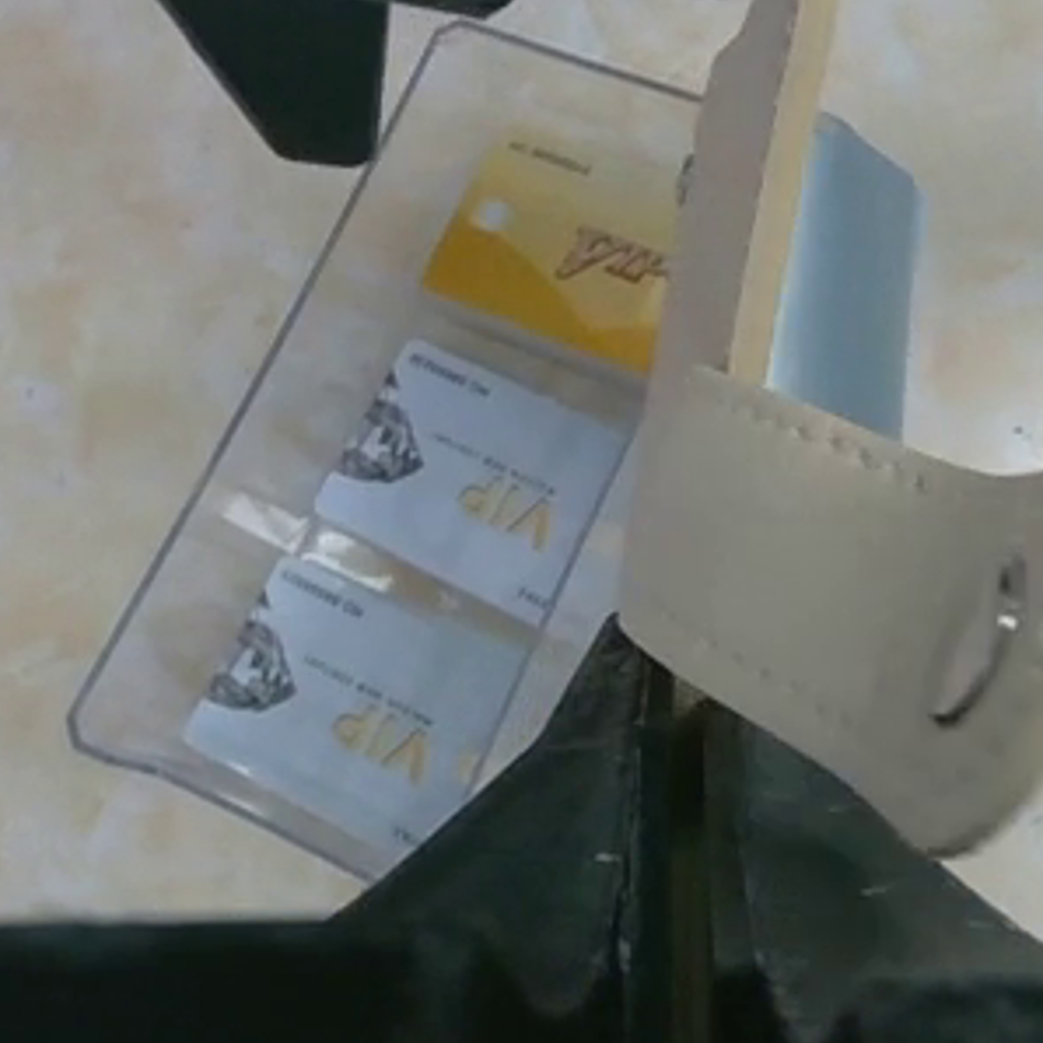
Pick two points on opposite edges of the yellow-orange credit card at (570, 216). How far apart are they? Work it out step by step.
Physical span ≈ 5.4 cm
Edge pixels: (531, 334), (592, 151)
Apparent span = √((592 - 531)² + (334 - 151)²) = 193 px
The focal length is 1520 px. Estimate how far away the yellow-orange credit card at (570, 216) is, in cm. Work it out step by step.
Distance = focal length · physical span / apparent span = 1520 · 5.4 / 193 = 42.5 cm
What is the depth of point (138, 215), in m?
0.45
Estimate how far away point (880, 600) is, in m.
0.09
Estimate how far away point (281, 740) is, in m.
0.38
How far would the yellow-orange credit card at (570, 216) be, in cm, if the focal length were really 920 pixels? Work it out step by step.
Distance = focal length · physical span / apparent span = 920 · 5.4 / 193 = 25.7 cm
